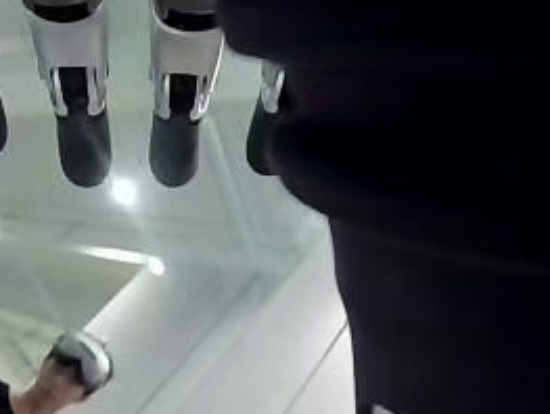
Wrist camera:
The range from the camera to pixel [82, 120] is 17.9cm.
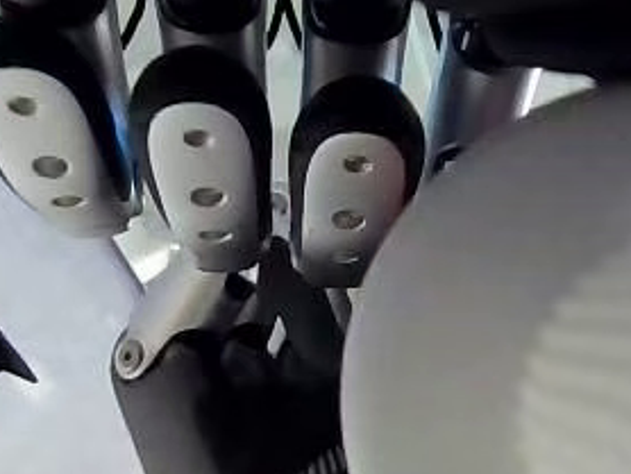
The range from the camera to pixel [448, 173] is 7.0cm.
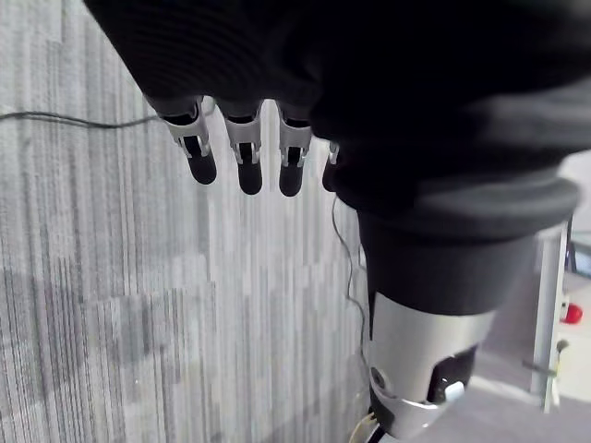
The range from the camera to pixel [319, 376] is 114.3cm.
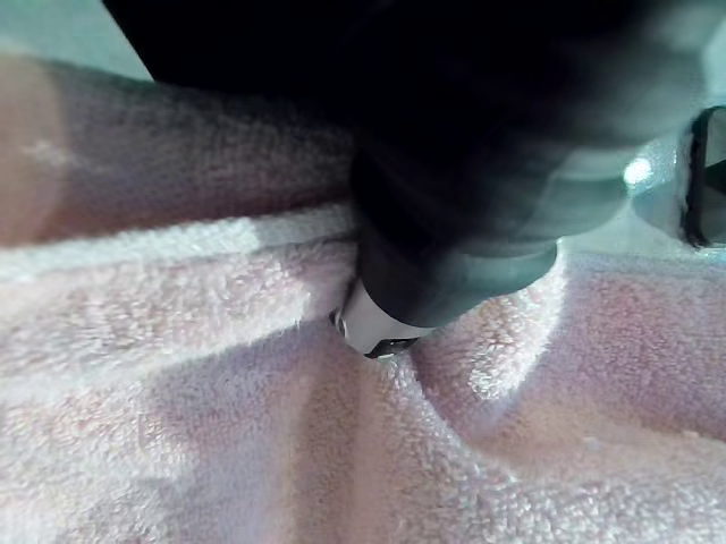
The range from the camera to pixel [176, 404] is 10.3cm.
